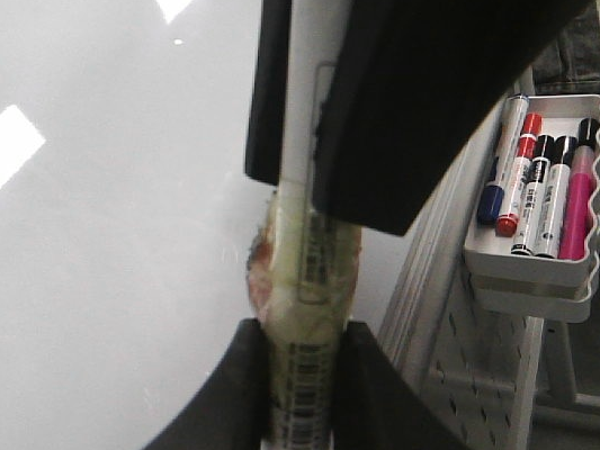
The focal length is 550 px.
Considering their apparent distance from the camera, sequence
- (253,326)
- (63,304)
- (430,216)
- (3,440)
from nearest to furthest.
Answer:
(253,326), (3,440), (63,304), (430,216)

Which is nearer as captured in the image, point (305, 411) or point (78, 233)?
point (305, 411)

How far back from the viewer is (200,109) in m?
0.23

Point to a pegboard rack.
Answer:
(462,363)

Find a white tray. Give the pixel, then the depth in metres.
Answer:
[535,267], 0.397 metres

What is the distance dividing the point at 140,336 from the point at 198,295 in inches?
0.92

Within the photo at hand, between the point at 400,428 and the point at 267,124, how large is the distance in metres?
0.06

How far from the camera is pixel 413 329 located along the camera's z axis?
205 mm

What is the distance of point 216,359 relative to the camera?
0.591ft

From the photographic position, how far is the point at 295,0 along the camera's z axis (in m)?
0.09

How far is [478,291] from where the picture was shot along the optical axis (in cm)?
43.4

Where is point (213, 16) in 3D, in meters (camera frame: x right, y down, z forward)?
(-0.040, -0.096, 0.253)

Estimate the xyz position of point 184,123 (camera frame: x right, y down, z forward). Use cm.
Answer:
(-4.6, -4.0, 21.9)

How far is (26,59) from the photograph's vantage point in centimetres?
20.6

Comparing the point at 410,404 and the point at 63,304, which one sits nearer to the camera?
the point at 410,404

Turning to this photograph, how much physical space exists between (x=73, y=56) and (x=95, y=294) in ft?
0.32

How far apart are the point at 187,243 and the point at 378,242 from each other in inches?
3.08

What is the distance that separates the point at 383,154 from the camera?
0.09m

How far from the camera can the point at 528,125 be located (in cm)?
51.6
